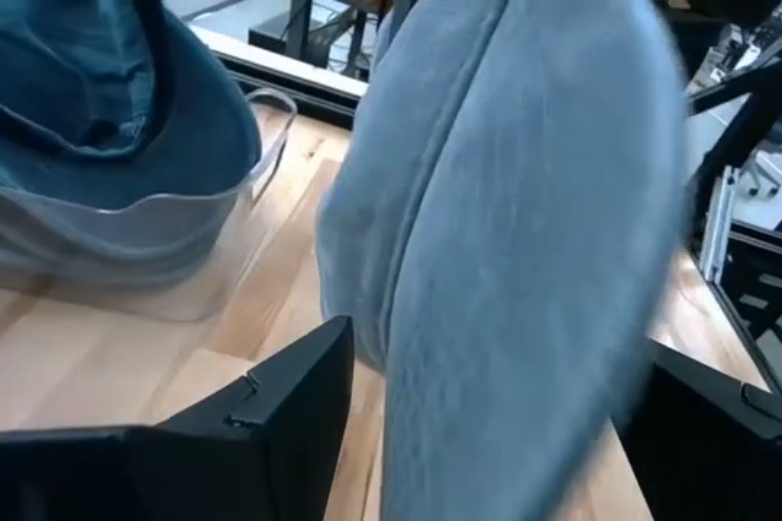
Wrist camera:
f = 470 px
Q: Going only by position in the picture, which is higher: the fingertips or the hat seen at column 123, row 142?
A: the hat seen at column 123, row 142
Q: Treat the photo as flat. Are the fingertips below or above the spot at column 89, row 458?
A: above
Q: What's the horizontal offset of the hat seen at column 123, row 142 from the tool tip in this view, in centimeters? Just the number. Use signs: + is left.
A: 23
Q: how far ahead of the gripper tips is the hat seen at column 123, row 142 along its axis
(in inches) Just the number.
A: 9
